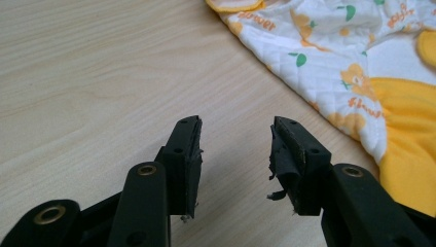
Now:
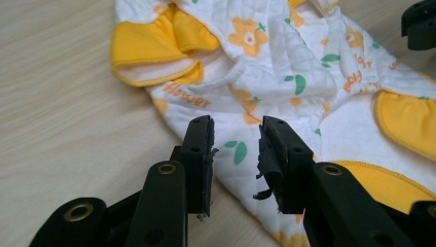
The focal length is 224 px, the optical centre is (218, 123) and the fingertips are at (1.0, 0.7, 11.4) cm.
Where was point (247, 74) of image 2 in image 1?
[306, 3]
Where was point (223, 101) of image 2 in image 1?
[285, 26]
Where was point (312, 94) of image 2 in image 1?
[359, 23]
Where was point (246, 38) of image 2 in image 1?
out of view
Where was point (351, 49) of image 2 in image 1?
out of view
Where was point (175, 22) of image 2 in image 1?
out of view
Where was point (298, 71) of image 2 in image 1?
[348, 2]
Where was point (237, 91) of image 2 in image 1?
[297, 16]
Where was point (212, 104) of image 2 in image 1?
[276, 28]
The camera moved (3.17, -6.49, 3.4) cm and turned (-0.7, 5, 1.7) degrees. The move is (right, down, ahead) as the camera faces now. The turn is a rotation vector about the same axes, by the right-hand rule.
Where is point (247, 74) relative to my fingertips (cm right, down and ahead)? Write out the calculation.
Match in image 1: (306, 3)
Lens distortion: small
Without the rotation = (306, 3) rotated by (0.7, -5, -1.7) degrees = (281, 1)
Parallax in y = 1 - 74 = -73 px
Pixels from centre = 1 - 123 = -122 px
Depth = (focal length · move down - pixels from centre · move ahead) / parallax = (224 · (-6.49) - (-122) · 3.4) / (-73) = (-1453.76 - (-414.8)) / (-73) = -1038.96 / (-73) = 14.2 cm
Right of the camera = (x - centre x) · depth / focal length = (247 - 218) · 14.2 / 224 = 1.8 cm
Down from the camera = (y - centre y) · depth / focal length = (74 - 123) · 14.2 / 224 = -3.1 cm
Offset = (right, down, depth) - fingertips = (1.8, -3.1, 14.2) - (1.0, 0.7, 11.4) = (0.8, -3.8, 2.8) cm
Between the fingers? no
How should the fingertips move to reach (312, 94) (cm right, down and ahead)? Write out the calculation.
Match in image 1: (359, 23)
Lens distortion: small
Without the rotation = (359, 23) rotated by (0.7, -5, -1.7) degrees = (331, 21)
Parallax in y = 21 - 94 = -73 px
Pixels from centre = 21 - 123 = -102 px
Depth = (focal length · move down - pixels from centre · move ahead) / parallax = (224 · (-6.49) - (-102) · 3.4) / (-73) = (-1453.76 - (-346.8)) / (-73) = -1106.96 / (-73) = 15.2 cm
Right of the camera = (x - centre x) · depth / focal length = (312 - 218) · 15.2 / 224 = 6.4 cm
Down from the camera = (y - centre y) · depth / focal length = (94 - 123) · 15.2 / 224 = -2.0 cm
Offset = (right, down, depth) - fingertips = (6.4, -2.0, 15.2) - (1.0, 0.7, 11.4) = (5.4, -2.7, 3.8) cm
Between the fingers? no
